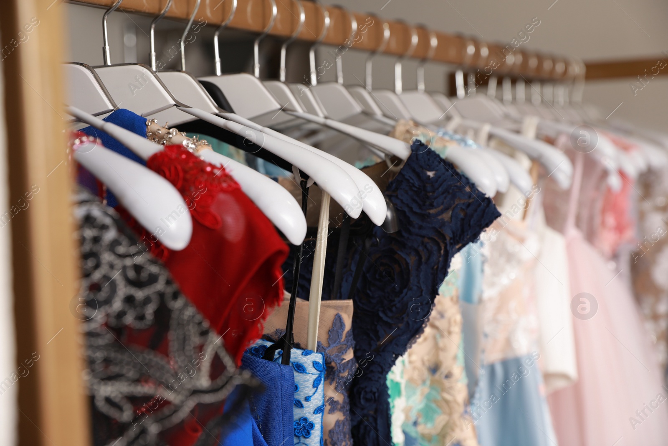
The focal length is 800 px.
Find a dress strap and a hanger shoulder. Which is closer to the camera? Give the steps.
Dress strap: pixel (574, 192), depth ≈ 135.9 cm
Hanger shoulder: pixel (299, 160), depth ≈ 79.8 cm
Comparison: 79.8 < 135.9
Closer to the camera: hanger shoulder
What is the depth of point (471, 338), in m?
1.153
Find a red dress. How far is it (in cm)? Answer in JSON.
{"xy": [220, 249], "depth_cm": 70.9}
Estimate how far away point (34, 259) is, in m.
0.534
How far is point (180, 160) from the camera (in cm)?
72.3
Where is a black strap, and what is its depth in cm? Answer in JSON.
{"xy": [295, 285], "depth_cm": 83.6}
